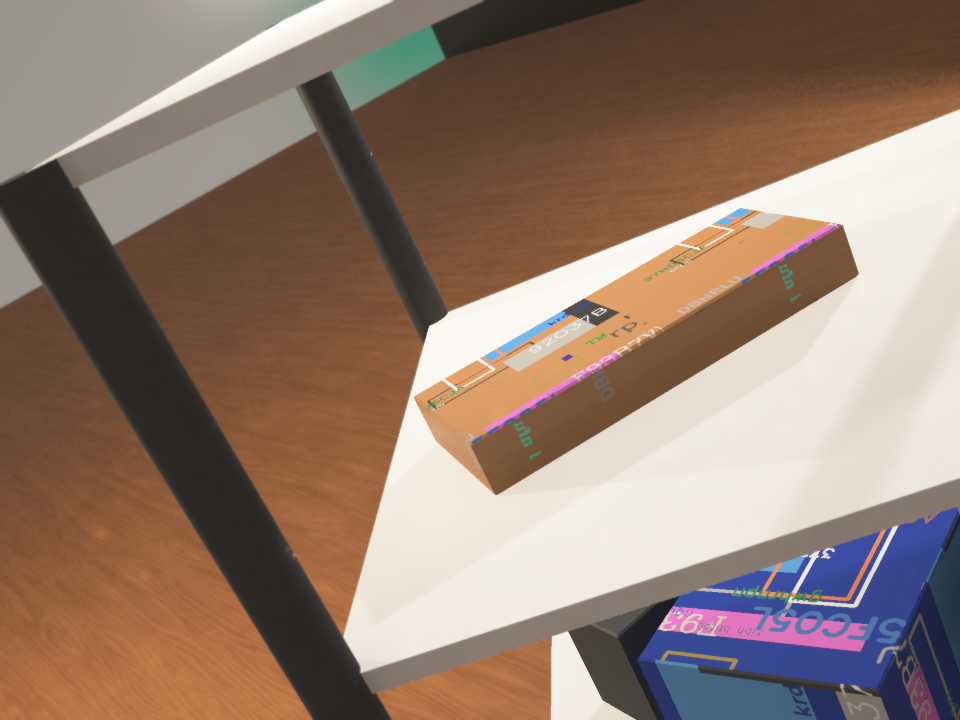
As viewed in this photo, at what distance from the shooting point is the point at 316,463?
5.635ft

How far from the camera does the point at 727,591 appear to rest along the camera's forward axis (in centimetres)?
41.6

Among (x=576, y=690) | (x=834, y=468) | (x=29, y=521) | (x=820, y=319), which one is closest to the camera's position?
(x=834, y=468)

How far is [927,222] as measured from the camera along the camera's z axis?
40.3 cm

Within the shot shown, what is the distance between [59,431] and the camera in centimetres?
252.1

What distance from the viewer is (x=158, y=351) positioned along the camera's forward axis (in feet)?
0.867

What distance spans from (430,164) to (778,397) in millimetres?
3168

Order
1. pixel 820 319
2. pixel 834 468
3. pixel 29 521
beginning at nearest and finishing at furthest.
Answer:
pixel 834 468, pixel 820 319, pixel 29 521

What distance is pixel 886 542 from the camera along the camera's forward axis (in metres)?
0.403

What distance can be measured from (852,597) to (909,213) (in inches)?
5.57

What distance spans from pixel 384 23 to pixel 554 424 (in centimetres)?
16.0

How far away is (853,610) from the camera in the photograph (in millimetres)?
379

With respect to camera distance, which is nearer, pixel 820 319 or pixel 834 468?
pixel 834 468

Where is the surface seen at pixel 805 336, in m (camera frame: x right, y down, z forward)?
(0.105, -0.008, 0.365)

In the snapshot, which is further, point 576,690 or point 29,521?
point 29,521

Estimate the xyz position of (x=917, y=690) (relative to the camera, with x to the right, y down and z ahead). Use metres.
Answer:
(0.141, 0.106, 0.365)

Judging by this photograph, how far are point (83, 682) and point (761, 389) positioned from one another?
1271 mm

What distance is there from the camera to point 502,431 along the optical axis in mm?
354

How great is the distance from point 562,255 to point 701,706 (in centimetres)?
173.7

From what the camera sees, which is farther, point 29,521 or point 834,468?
point 29,521

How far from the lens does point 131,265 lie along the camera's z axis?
13.682 feet

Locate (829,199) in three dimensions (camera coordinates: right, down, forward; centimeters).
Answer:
(14.3, -6.5, 46.3)

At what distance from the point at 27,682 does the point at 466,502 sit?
4.298ft
